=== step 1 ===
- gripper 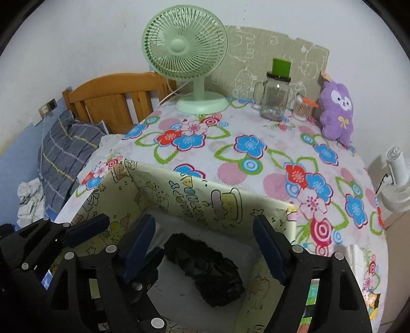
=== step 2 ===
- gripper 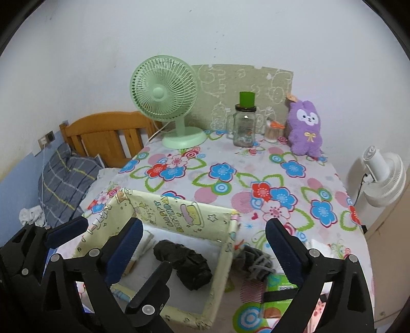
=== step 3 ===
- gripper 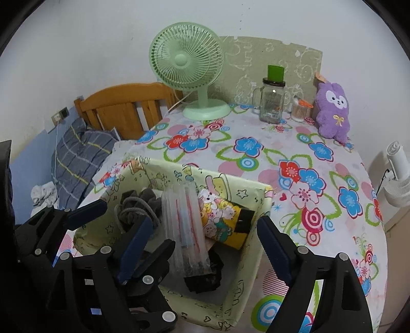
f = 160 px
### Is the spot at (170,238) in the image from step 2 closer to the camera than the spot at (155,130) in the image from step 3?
yes

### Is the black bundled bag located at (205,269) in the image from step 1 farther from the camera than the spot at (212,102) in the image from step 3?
no

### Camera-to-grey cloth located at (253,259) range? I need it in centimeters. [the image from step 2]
19.6 centimeters

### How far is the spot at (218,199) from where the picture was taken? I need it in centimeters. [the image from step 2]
35.0 centimeters

